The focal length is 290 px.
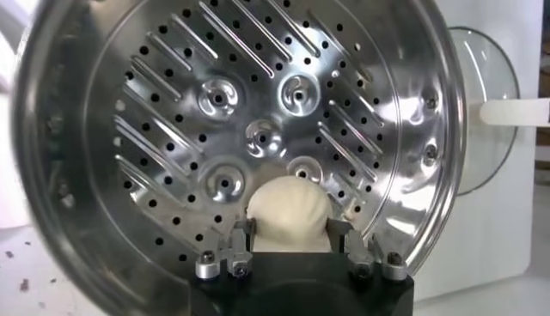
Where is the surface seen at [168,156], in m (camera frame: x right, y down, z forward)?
(-0.094, -0.004, 0.245)

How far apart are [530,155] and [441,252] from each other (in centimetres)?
26.8

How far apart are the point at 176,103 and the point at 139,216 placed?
100mm

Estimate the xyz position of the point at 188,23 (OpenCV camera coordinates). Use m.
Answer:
(-0.076, -0.117, 0.242)

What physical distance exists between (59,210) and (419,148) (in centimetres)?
27.3

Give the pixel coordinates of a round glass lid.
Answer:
(488,70)

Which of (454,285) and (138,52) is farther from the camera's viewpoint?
(454,285)

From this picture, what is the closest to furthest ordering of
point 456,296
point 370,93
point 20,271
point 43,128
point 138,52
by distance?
point 43,128
point 138,52
point 370,93
point 20,271
point 456,296

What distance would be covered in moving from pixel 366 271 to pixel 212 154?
146mm

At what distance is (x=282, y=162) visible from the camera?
0.856ft

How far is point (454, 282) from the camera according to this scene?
530 millimetres

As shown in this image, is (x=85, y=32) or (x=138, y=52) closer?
(x=85, y=32)

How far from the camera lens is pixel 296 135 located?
0.862ft

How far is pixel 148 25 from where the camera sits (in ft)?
0.771

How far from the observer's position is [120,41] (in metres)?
0.232

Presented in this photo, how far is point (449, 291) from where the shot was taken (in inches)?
20.80

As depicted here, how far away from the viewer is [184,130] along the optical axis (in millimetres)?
247

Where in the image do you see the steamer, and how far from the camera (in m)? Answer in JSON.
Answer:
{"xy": [173, 112], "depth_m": 0.242}

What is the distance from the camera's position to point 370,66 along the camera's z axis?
0.827 feet
